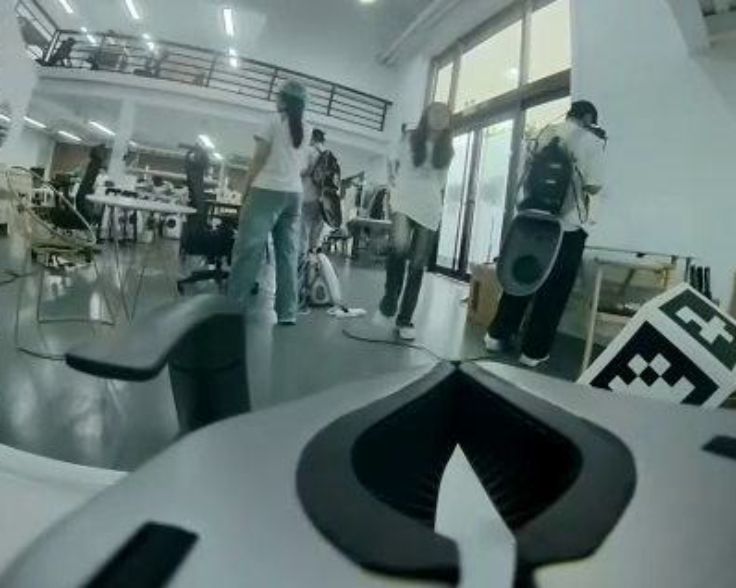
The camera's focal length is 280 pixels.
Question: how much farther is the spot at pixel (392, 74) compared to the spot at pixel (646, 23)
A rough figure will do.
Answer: The spot at pixel (392, 74) is farther by 14ft.

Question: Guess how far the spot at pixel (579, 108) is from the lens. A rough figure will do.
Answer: Its depth is about 3ft.

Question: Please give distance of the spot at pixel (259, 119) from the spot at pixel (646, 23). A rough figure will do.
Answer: Close to 19ft.

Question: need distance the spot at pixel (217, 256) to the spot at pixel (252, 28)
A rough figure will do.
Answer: Best guess: 17ft.

